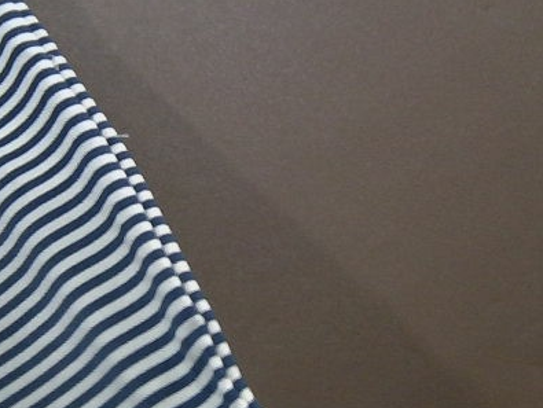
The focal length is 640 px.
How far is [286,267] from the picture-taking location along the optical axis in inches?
8.14

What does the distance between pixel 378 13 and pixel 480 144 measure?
57mm

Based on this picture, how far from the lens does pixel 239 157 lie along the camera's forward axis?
21.3 centimetres

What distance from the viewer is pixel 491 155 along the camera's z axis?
0.213 meters

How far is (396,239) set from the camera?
0.208 m

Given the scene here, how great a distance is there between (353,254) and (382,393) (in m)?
0.044

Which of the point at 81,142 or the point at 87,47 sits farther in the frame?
the point at 87,47

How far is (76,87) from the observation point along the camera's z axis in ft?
0.638

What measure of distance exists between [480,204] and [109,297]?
4.79 inches

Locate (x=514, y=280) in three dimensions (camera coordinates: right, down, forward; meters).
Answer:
(0.078, 0.025, 0.205)

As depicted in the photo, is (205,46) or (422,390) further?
(205,46)

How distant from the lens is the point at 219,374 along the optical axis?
6.78 inches

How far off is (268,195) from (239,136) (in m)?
0.023

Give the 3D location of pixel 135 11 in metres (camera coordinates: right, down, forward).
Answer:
(-0.048, -0.068, 0.223)

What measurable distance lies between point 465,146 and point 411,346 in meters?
0.069

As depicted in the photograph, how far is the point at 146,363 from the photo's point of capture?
0.585ft

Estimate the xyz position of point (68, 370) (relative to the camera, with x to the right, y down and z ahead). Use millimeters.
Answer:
(-58, 48, 181)

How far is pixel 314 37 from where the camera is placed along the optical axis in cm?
22.1

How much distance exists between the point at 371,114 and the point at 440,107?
2.3 cm

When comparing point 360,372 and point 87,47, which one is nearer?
point 360,372

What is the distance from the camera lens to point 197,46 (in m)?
0.221
